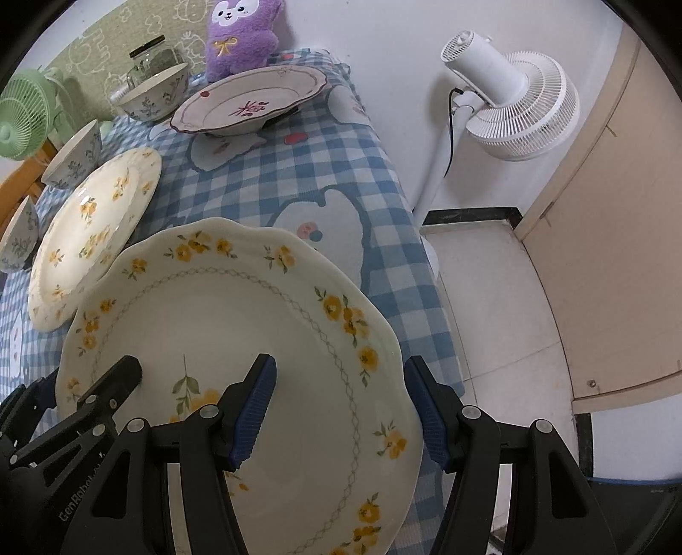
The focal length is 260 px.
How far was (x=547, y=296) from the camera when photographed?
2.885 ft

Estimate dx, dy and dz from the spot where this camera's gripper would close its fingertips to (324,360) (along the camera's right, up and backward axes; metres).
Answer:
(-0.008, 0.006, 0.013)

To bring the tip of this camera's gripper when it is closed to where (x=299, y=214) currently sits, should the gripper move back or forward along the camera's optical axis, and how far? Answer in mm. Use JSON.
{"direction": "forward", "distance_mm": 39}

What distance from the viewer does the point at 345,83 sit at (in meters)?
0.257

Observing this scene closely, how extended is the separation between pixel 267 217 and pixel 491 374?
927 mm

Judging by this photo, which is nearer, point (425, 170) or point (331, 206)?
point (331, 206)

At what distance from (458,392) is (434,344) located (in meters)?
0.030

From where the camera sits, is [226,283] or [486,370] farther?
[486,370]

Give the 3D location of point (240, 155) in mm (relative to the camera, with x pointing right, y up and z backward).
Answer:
(-89, 124, -202)

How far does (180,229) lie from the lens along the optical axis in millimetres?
124

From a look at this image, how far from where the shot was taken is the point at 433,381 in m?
0.091

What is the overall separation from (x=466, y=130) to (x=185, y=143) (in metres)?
0.517

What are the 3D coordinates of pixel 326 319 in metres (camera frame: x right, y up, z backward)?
(-0.006, -0.011, -0.116)

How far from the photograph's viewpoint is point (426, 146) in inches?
25.74

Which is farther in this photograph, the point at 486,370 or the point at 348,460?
the point at 486,370

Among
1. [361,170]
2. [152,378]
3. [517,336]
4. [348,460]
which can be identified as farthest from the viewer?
[517,336]

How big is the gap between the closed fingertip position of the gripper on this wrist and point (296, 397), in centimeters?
2.8

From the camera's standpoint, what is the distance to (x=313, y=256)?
4.54 inches

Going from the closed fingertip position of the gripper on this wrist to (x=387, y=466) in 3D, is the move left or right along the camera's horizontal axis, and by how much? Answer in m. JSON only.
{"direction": "right", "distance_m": 0.018}

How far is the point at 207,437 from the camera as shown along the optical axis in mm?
62

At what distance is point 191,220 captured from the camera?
0.550 ft

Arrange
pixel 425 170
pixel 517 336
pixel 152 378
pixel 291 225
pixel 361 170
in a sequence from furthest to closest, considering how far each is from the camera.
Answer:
pixel 517 336 > pixel 425 170 > pixel 361 170 > pixel 291 225 > pixel 152 378

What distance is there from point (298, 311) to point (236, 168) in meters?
0.150

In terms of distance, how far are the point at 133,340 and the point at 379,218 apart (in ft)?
0.579

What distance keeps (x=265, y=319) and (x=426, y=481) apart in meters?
0.119

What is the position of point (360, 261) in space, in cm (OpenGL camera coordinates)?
(1.2, 1.9, -15.3)

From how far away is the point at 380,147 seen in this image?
0.662 feet
